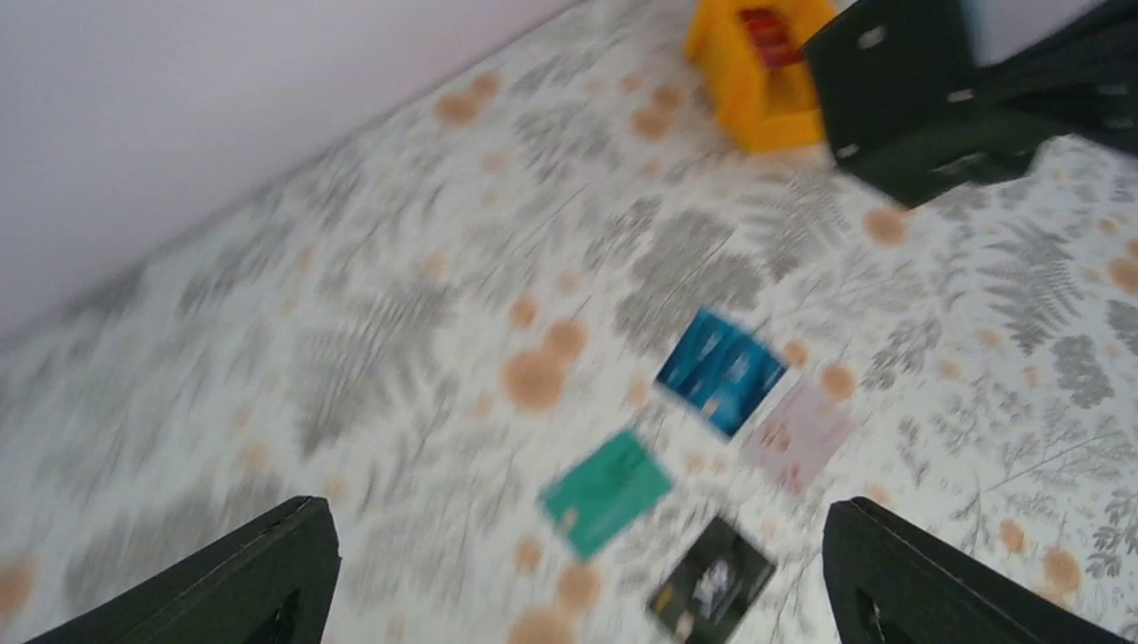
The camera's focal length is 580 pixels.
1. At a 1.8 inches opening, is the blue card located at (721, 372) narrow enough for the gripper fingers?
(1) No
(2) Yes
(1) No
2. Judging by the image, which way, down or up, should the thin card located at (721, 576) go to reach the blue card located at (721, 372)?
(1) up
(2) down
(1) up
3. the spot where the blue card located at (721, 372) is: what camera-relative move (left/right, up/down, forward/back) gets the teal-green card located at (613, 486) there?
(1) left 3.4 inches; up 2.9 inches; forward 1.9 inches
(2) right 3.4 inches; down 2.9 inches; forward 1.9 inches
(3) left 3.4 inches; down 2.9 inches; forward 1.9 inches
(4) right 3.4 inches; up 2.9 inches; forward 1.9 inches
(4) right 3.4 inches; up 2.9 inches; forward 1.9 inches
